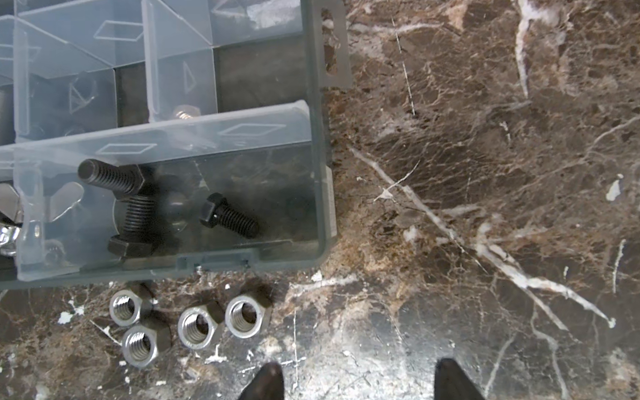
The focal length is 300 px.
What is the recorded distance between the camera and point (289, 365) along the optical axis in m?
0.189

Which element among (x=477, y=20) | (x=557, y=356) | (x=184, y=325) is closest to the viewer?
(x=557, y=356)

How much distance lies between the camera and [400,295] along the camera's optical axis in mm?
174

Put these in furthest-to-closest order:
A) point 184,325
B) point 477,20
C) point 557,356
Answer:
point 184,325
point 477,20
point 557,356

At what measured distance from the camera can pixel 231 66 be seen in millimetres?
209

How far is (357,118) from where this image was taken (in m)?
0.187

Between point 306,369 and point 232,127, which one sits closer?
point 232,127

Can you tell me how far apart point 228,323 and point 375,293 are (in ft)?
0.286

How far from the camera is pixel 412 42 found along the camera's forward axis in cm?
18.1

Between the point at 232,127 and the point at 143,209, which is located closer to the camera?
the point at 232,127

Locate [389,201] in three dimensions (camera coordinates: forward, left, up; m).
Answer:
(0.179, -0.043, -0.001)

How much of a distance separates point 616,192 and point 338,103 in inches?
6.47

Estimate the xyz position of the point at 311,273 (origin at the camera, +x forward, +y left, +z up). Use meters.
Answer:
(0.189, 0.004, -0.042)

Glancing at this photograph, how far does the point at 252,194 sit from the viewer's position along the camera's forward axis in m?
0.201

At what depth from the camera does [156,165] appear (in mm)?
219

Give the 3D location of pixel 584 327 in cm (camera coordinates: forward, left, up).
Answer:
(14.8, -14.4, -6.5)

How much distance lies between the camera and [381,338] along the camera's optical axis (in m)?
0.176

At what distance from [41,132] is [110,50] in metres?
0.062

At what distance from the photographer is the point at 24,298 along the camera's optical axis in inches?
9.49

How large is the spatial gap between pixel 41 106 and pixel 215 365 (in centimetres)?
16.5

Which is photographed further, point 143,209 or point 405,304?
point 143,209

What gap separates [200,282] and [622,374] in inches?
9.77

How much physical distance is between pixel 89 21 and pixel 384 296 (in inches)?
8.33
